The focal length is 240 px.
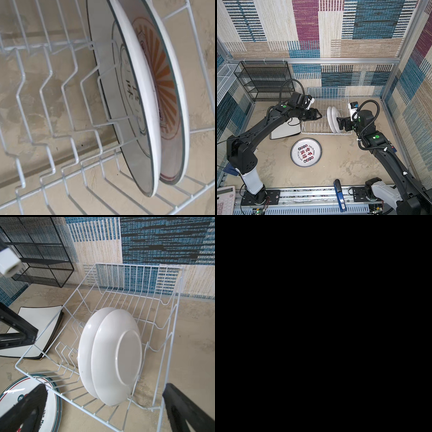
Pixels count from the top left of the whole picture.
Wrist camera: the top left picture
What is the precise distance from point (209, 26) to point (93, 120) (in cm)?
33.2

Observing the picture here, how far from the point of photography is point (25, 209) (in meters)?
0.271

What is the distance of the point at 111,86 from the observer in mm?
323

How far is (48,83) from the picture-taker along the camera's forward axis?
0.307 metres

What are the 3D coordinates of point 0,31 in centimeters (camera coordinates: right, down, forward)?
(-12.1, -7.9, 28.9)

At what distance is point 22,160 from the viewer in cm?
27.9

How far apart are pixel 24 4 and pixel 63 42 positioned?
2.32 inches

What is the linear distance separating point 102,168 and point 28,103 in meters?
0.124

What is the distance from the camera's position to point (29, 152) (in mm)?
284

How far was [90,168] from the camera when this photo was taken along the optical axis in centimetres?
31.2

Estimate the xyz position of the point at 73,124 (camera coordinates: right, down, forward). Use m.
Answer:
(-0.044, 0.022, 0.313)

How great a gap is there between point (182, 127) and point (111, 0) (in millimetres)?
95

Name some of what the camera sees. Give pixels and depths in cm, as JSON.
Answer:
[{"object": "sunburst plate", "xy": [162, 77], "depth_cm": 17.2}]

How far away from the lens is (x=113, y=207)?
32.4 centimetres

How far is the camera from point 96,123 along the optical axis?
0.330 m
